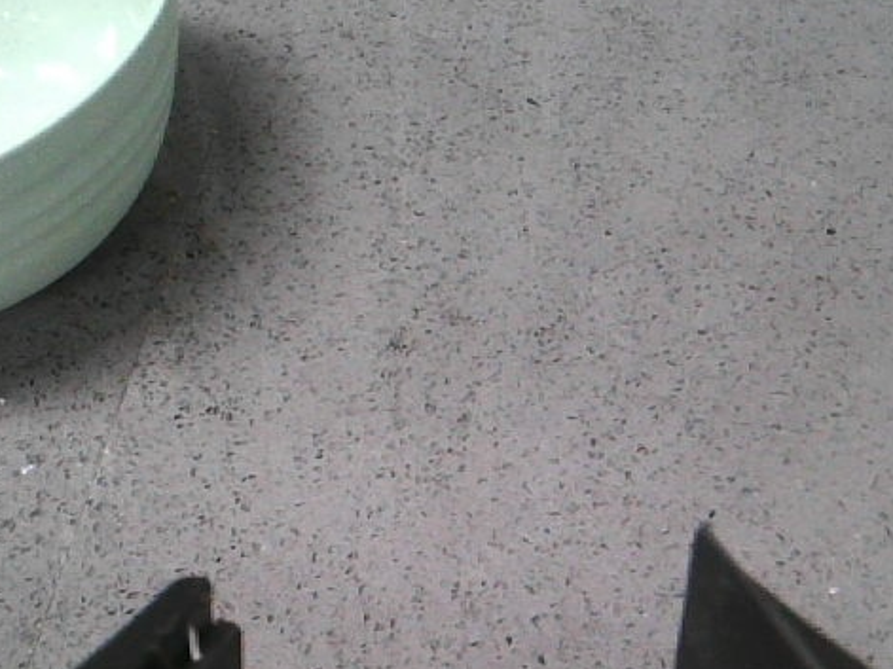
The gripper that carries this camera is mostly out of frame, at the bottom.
<question>End effector frame, image vertical: up or down toward the bowl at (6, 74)?</question>
<answer>up</answer>
<question>I need to line up with the bowl. How far sideways (inches)? Positive means left.</question>
<answer>6.5</answer>
<question>How far past the fingertips, in the pointing direction, is the bowl (inches)?</question>
<answer>10.6</answer>
